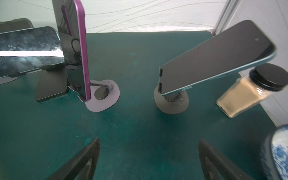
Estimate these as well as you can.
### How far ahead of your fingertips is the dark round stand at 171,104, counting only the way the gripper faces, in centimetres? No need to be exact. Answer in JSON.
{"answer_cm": 13}

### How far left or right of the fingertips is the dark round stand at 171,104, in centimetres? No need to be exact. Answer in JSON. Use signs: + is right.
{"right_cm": 5}

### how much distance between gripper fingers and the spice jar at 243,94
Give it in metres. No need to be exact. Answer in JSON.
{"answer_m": 0.19}

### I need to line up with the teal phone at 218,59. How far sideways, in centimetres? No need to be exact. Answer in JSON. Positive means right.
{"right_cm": 9}

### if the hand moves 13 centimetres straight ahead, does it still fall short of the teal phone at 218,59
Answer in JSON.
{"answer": false}

